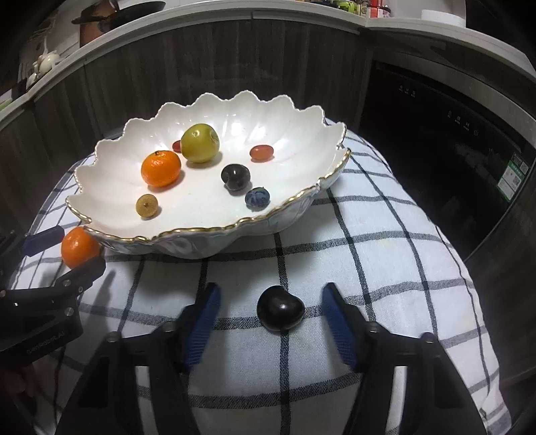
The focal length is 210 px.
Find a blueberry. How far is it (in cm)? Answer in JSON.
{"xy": [257, 198], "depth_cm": 17.4}
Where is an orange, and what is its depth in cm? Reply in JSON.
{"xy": [160, 166], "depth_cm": 18.5}
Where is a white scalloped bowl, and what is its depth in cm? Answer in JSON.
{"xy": [200, 218], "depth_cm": 17.5}
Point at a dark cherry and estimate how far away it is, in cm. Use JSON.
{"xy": [280, 310], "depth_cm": 11.0}
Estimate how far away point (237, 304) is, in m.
0.132
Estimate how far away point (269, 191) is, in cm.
19.8
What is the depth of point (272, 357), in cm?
10.8
